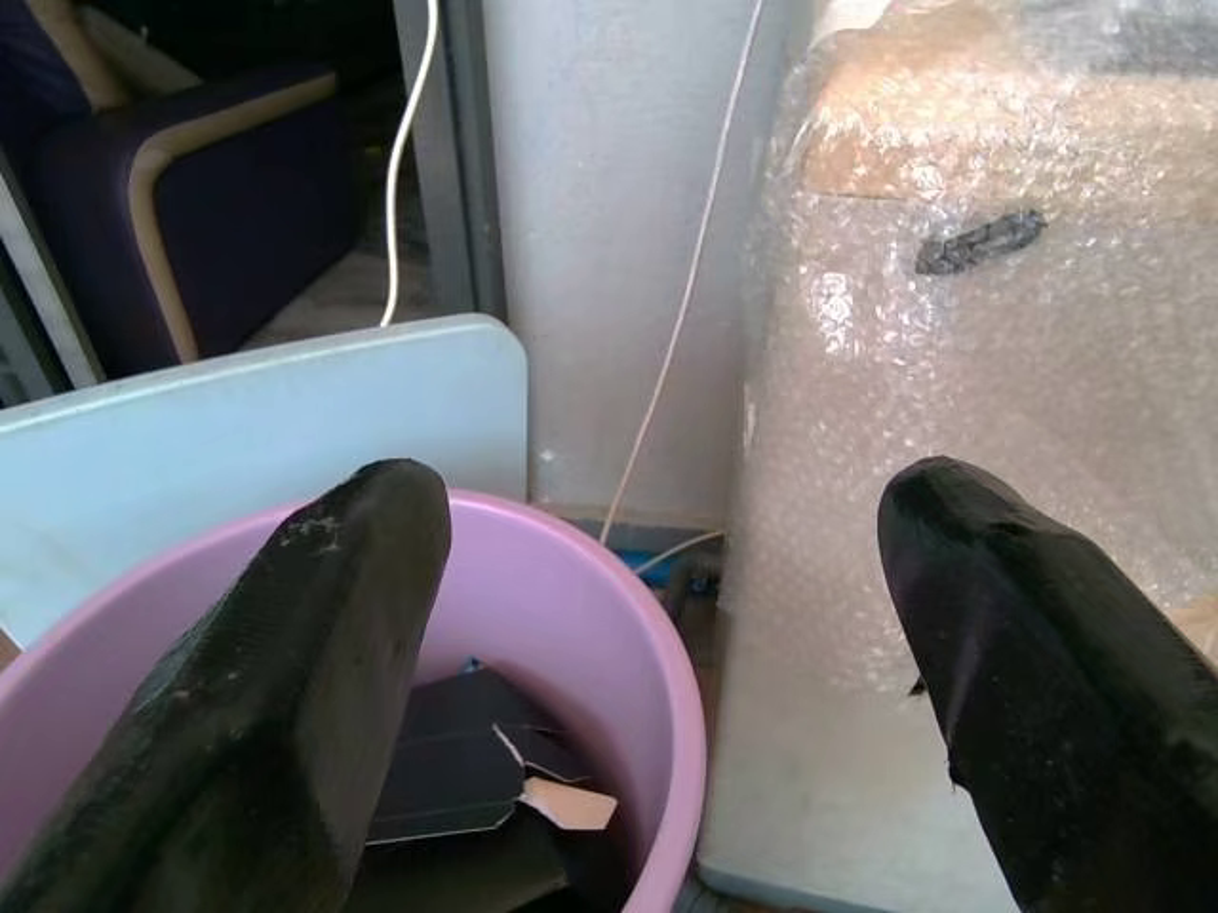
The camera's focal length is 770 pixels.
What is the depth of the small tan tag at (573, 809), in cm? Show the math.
Real span ≈ 4.6 cm
Edge pixels: (522, 797), (611, 818)
Apparent span = sqrt((611 - 522)^2 + (818 - 797)^2) = 91 px
Distance = focal length * real span / apparent span = 770 * 4.6 / 91 = 38.9 cm
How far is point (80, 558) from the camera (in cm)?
46.9
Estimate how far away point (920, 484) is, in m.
0.095
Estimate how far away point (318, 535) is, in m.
0.074
